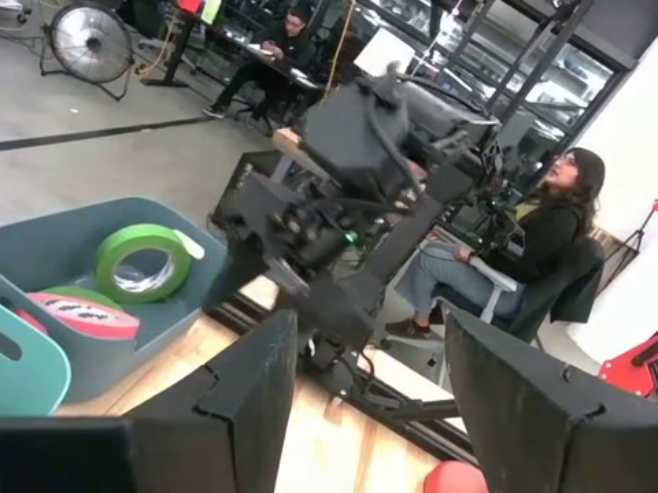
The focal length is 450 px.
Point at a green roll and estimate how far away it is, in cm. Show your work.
Pixel: (143, 237)
Opposite edges: (98, 264), (189, 264)
Apparent span = 189 - 98 = 91 px
Real span ~ 11.6 cm
Distance from the camera = focal length * real span / apparent span = 450 * 11.6 / 91 = 57.4 cm
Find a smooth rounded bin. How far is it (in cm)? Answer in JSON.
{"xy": [36, 252], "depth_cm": 50.3}
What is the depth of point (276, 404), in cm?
8.2
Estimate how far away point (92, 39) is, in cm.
319.5
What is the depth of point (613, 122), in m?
3.555
